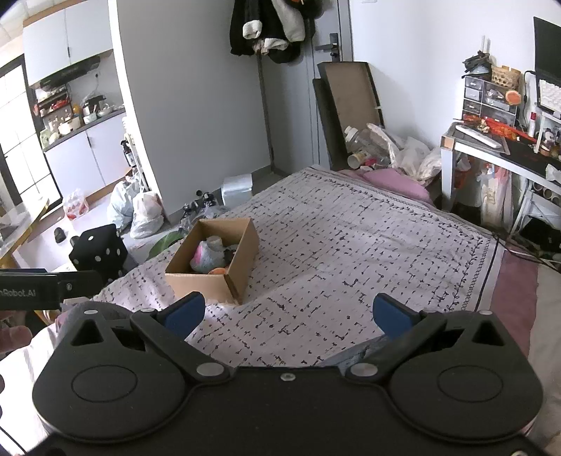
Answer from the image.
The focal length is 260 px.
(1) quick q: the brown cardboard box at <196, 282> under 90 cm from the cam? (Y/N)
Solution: Y.
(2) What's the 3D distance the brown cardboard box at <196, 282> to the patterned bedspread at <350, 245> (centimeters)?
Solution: 37.9
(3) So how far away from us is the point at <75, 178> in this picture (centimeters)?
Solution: 195.1
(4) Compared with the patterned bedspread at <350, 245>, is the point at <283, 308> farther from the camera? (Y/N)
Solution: N.
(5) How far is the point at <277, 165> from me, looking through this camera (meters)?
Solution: 2.069
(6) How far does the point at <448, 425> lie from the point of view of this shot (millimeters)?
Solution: 33
